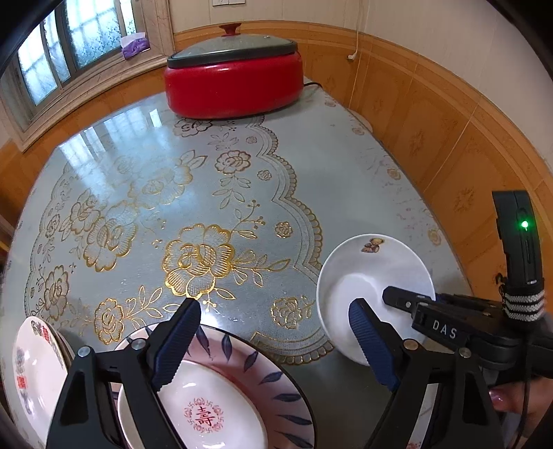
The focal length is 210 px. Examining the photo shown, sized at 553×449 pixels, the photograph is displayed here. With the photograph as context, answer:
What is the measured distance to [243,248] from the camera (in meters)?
0.233

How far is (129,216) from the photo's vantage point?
0.254m

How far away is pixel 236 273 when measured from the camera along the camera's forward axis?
8.62 inches

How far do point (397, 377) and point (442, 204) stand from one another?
1068 mm

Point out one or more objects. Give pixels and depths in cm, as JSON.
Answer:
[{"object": "red pot", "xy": [235, 86], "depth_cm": 29.2}, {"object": "table", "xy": [214, 180], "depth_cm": 28.2}]

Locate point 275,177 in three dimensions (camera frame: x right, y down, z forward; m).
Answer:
(0.000, -0.089, 0.285)

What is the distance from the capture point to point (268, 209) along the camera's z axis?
258mm

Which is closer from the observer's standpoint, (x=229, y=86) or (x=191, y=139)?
(x=229, y=86)

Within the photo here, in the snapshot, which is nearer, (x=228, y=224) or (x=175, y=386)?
(x=175, y=386)

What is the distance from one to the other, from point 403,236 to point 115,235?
1.287 feet

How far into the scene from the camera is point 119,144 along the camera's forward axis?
1.151ft

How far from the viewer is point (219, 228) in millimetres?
245

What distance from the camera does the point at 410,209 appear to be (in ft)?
0.864

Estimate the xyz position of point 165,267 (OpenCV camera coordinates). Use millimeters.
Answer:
(-124, 30, 219)

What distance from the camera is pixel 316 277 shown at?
21.8 cm

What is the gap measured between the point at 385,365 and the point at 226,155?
327 millimetres

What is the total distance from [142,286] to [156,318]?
0.144ft

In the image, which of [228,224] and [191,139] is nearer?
[228,224]
